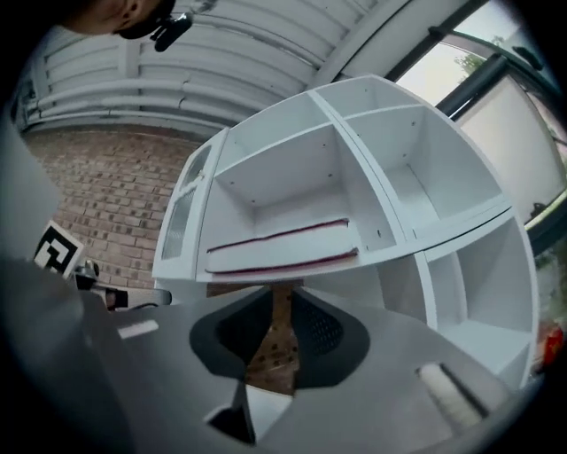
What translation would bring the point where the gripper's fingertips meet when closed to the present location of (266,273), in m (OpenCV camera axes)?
(-0.021, 0.025, 0.094)

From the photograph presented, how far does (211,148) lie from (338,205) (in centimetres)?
57.1

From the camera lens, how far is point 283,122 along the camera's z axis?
1.700 ft

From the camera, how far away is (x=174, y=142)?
86.0cm

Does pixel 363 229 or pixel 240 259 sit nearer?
pixel 240 259

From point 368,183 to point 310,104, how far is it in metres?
0.497

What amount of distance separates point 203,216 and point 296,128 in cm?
54.6

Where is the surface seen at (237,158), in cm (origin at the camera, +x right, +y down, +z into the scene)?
(-21.1, -29.8, 55.6)

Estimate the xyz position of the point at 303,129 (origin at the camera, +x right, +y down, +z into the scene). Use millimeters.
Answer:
(89, -439, 542)

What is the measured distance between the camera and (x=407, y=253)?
0.135m

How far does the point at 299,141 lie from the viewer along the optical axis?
32.0 centimetres

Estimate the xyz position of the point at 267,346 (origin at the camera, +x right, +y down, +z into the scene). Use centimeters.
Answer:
(-10.3, 73.6, 63.6)

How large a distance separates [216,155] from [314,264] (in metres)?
0.493

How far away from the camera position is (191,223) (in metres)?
0.322

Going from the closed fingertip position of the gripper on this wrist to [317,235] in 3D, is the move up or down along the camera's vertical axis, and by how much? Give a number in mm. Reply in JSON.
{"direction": "up", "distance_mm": 37}

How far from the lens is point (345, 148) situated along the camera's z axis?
0.874ft

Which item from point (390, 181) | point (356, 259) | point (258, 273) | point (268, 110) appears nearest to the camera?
point (356, 259)

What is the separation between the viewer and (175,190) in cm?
50.5

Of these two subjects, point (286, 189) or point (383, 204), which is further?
point (286, 189)

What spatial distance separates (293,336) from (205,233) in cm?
86.8

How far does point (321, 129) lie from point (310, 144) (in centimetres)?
5.2

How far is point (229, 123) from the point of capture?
0.984 m

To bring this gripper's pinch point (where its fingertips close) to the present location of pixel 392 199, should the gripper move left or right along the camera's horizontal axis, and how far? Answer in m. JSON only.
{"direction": "right", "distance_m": 0.170}

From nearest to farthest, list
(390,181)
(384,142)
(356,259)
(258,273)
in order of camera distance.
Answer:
(356,259) → (258,273) → (384,142) → (390,181)

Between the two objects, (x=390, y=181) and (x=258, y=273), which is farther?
(x=390, y=181)

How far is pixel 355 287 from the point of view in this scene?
0.592 metres

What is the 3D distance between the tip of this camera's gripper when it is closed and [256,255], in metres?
0.109
